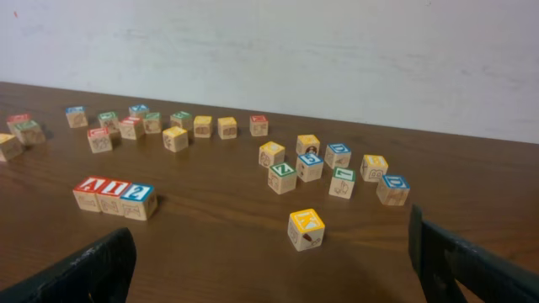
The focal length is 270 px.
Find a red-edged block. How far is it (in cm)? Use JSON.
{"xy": [85, 190], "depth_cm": 32.2}
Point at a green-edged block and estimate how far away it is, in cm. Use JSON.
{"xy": [343, 173], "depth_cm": 38.1}
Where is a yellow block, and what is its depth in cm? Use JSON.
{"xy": [307, 221], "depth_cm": 29.8}
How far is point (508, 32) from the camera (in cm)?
48.7
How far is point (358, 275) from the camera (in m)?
0.28
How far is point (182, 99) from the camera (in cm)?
65.1
